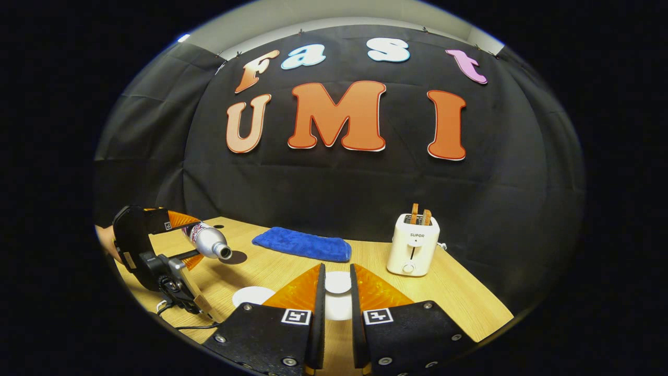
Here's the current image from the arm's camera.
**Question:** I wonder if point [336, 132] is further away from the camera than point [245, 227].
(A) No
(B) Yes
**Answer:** A

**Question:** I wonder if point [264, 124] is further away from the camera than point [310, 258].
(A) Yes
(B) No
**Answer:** A

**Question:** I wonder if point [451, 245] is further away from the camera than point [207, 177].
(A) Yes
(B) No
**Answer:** B

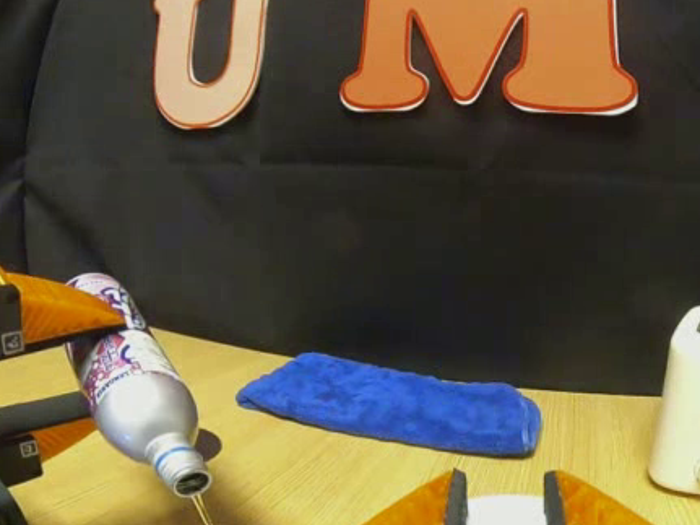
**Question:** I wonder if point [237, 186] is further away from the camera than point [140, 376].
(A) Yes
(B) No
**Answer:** A

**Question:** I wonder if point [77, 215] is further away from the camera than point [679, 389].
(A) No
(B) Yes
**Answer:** B

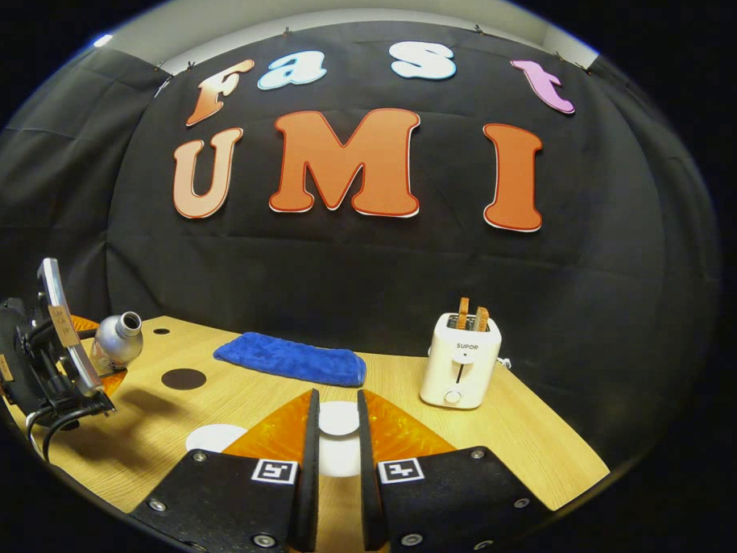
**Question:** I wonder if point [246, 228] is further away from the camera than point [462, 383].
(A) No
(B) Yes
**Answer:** B

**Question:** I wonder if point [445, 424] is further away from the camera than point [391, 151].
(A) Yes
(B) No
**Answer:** B

